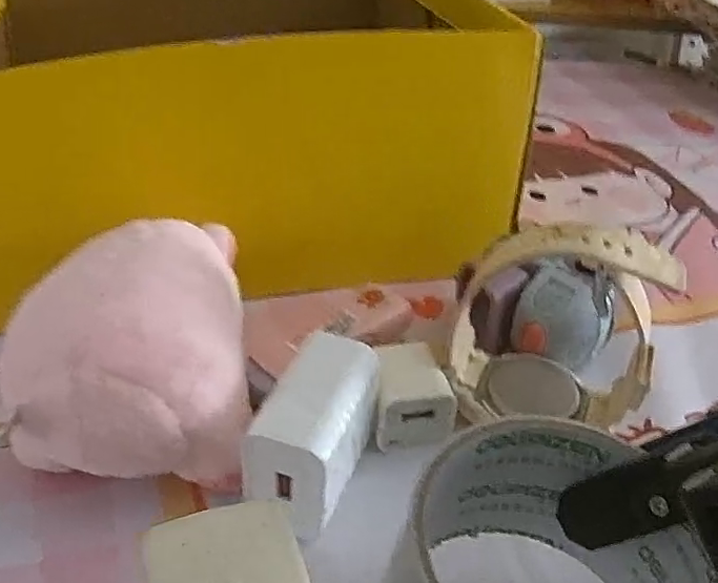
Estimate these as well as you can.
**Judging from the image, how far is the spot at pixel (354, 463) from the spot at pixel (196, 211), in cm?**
11.9

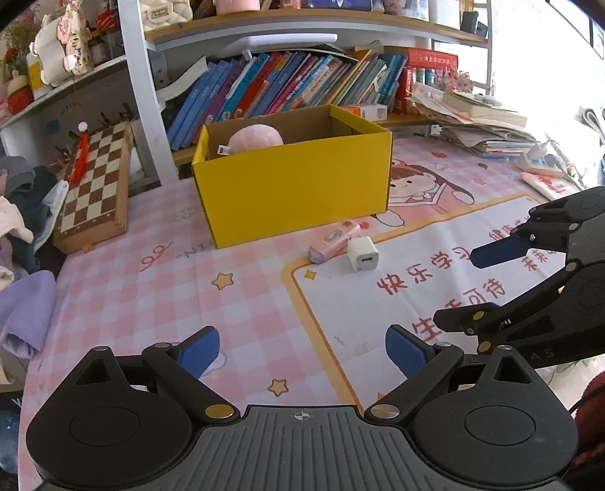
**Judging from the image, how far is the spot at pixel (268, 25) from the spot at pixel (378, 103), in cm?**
35.4

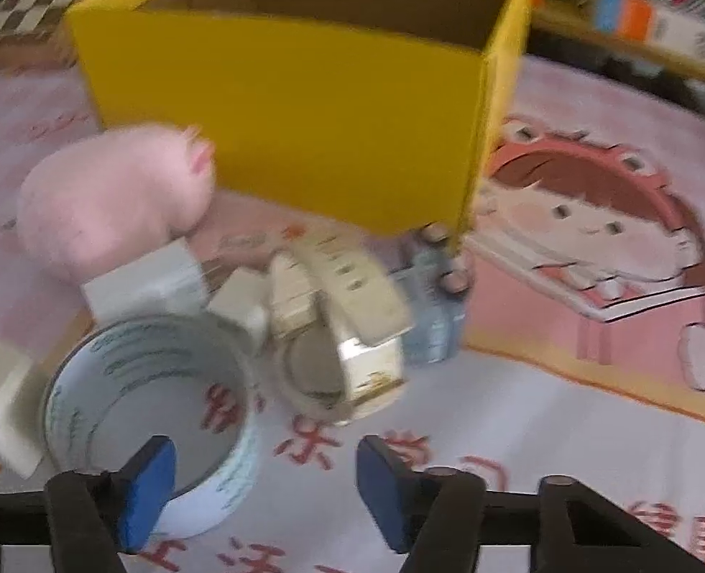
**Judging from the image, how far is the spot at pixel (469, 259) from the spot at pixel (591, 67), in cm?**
35.9

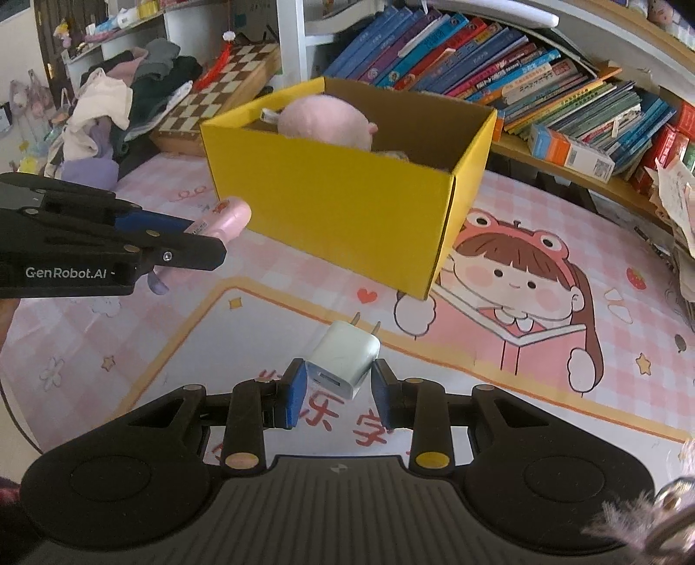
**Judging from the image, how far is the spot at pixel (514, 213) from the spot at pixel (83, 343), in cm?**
50.7

